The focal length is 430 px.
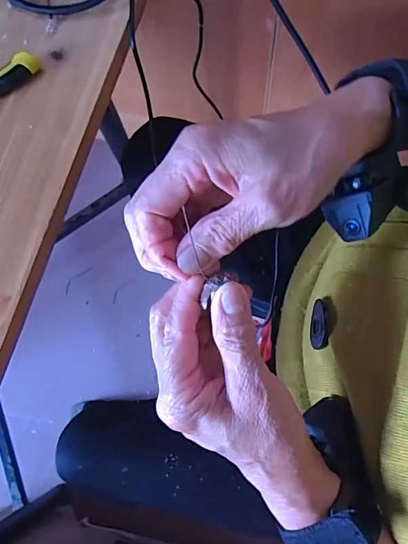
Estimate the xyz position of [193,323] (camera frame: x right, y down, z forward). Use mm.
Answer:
(-5, 27, 224)

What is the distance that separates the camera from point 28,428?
0.939 m

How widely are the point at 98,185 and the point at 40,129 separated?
0.572m

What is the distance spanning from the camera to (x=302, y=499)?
22.4 centimetres

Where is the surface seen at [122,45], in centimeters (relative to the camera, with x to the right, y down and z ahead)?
(-6.0, -16.8, 32.4)

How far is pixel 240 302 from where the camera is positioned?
0.219 m

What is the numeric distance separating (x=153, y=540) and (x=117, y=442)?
46.9cm

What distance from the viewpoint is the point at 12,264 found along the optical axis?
28.6 centimetres

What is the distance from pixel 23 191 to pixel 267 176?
185 mm

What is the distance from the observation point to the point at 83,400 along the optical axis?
0.967 meters

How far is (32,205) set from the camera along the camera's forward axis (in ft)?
0.966

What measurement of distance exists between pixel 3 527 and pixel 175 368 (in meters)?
0.705

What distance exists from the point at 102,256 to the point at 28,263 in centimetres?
74.6

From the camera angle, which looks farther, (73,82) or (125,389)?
(125,389)

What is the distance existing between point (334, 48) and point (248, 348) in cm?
57.8

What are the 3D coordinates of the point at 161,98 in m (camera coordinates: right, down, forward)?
(-0.086, -0.357, 0.896)

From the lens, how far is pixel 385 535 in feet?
0.783

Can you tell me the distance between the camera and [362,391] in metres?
0.269

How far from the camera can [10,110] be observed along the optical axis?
0.313 metres
